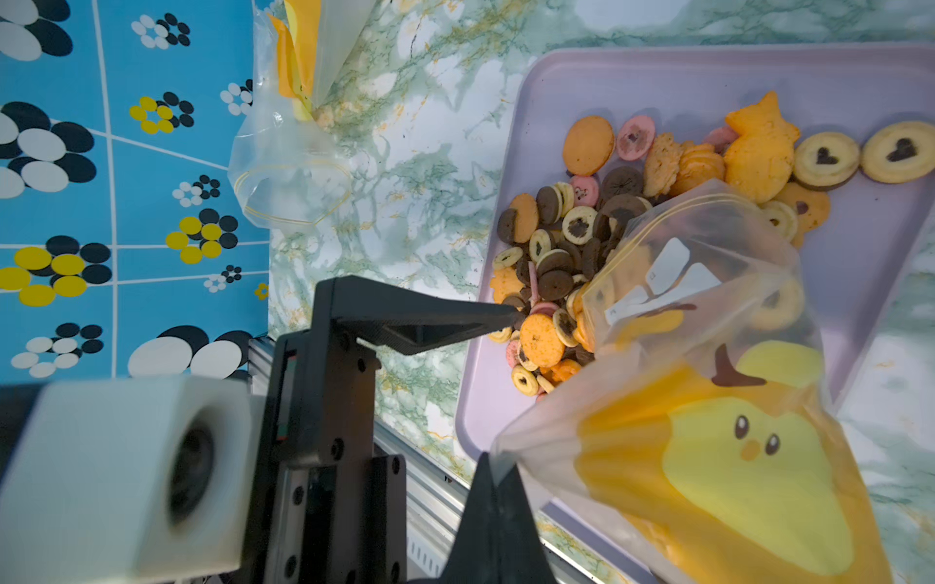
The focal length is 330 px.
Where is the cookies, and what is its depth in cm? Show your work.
Pixel: (556, 283)
Edges: (539, 292), (572, 278)
Span in the image = sqrt((572 - 539)^2 + (292 - 278)^2) = 36 px
True span ≈ 2.7 cm
Distance from the camera = focal length * true span / span in the image = 330 * 2.7 / 36 = 24.8 cm
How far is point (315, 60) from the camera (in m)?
0.361
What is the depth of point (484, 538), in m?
0.062
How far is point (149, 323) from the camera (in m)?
0.534
